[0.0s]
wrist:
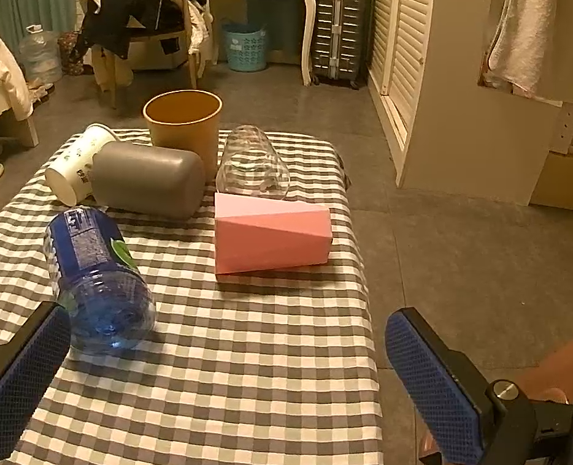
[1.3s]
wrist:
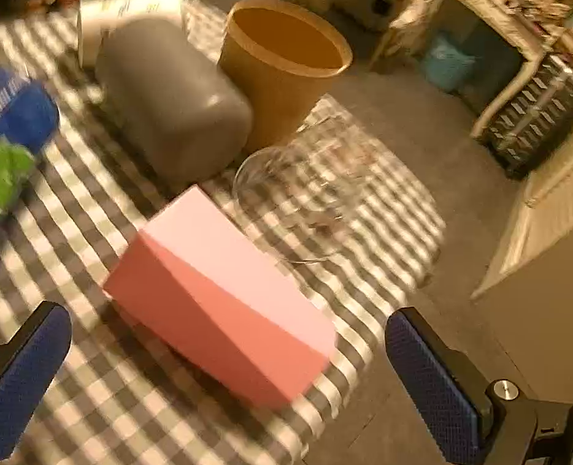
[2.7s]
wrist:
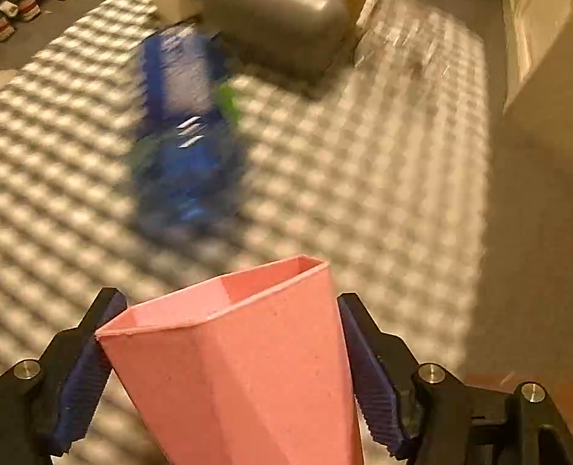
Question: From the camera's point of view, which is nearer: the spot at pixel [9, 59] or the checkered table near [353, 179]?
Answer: checkered table near [353, 179]

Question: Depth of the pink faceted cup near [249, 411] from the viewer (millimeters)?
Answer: 78

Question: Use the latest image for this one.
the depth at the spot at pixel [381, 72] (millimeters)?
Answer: 311

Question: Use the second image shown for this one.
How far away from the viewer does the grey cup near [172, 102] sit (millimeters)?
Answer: 191

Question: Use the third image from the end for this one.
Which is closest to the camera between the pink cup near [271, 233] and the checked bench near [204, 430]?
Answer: checked bench

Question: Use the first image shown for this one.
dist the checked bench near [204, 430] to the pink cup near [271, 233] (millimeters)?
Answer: 159

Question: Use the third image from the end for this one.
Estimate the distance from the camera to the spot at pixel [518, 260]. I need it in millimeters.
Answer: 1152

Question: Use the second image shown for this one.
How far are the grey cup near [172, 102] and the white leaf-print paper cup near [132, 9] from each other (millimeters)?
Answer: 114

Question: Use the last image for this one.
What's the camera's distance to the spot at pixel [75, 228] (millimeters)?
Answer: 208

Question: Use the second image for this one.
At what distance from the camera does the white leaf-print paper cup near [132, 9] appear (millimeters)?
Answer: 229

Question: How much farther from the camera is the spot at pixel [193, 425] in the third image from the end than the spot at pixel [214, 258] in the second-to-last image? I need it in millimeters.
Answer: 70

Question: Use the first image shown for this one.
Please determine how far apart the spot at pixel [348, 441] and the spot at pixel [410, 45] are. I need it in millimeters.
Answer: 1639

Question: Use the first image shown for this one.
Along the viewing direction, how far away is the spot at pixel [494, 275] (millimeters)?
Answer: 1097

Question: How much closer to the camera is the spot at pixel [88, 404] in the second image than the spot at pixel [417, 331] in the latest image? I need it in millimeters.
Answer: 71

